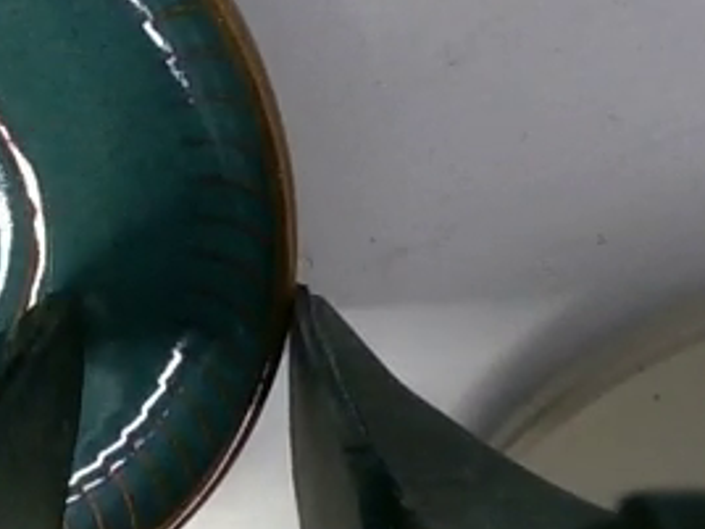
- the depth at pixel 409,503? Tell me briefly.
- I'd say 77 mm.
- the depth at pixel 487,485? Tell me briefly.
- I'd say 83 mm.
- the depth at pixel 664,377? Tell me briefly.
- I'd say 161 mm.
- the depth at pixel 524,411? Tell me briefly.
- I'd say 166 mm.
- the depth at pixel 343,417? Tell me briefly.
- I'd say 99 mm.
